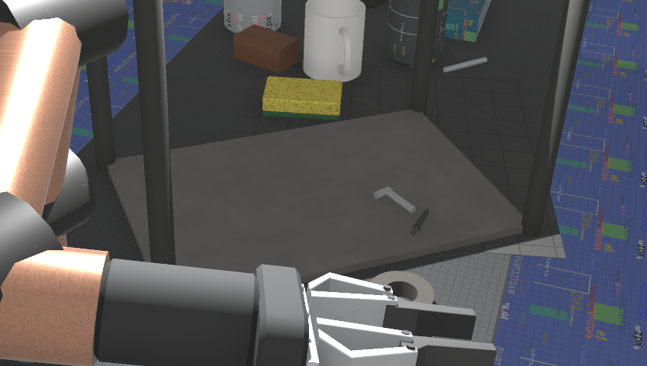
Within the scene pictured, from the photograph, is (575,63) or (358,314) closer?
(358,314)

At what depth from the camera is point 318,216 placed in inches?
40.07

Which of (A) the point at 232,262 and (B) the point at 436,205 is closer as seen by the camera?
(A) the point at 232,262

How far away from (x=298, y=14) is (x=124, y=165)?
495 mm

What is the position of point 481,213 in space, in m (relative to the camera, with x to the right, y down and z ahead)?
(0.170, 0.033, 1.035)

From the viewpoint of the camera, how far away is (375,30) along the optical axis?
144.1cm

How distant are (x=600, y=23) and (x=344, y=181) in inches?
101.52

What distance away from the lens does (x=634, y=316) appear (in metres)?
2.085

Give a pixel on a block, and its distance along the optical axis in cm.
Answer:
[265, 48], 130.0 cm

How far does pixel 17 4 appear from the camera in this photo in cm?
58.8

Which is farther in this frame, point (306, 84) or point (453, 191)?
point (306, 84)

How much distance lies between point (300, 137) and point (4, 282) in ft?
2.323

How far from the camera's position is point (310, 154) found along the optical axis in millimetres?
1120

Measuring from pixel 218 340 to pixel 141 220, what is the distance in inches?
21.20

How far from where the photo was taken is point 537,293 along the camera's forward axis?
2135 mm

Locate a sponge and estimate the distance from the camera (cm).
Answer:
(302, 98), 119.9 cm

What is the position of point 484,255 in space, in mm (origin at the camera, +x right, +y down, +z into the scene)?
(166, 74, 990)

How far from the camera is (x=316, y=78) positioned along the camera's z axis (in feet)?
4.251

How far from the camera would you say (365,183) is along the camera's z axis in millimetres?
1074
